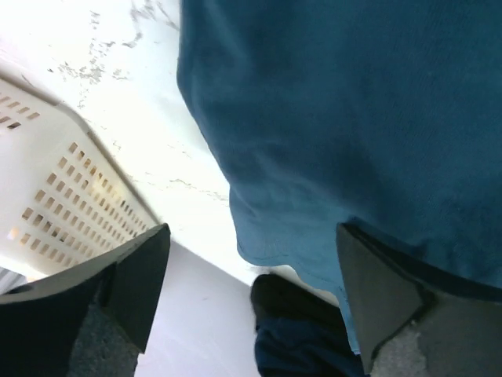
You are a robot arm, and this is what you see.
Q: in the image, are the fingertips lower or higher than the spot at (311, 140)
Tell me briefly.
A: The fingertips are lower in the image.
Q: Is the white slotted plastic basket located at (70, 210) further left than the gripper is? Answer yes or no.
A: yes
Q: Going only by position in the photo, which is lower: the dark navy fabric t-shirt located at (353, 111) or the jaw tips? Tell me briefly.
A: The jaw tips are lower in the photo.
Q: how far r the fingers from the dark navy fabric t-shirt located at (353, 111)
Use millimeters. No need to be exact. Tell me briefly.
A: About 78 mm straight-line.
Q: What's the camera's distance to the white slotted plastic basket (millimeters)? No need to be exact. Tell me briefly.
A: I'd say 237 mm.
